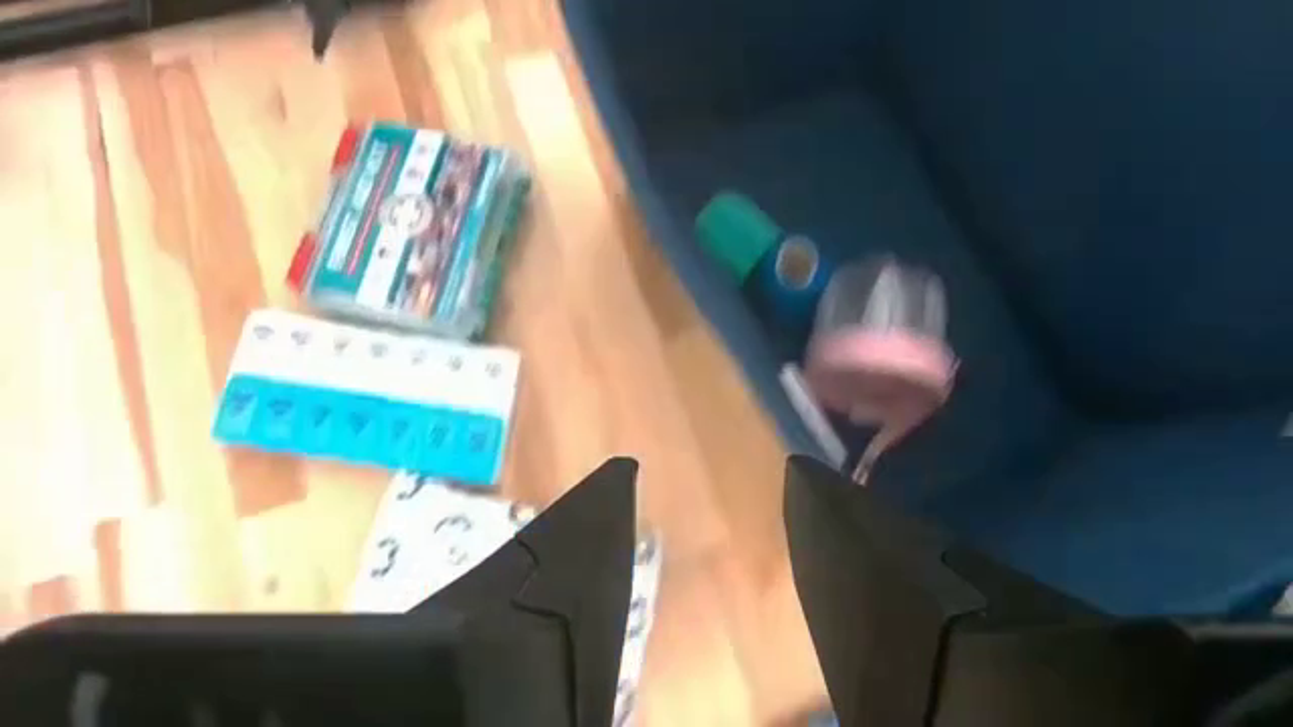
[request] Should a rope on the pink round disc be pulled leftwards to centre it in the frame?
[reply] yes
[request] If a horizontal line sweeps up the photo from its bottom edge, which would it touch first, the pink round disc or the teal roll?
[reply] the pink round disc
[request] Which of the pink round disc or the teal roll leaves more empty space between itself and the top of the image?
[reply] the pink round disc
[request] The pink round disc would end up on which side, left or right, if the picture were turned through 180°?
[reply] left
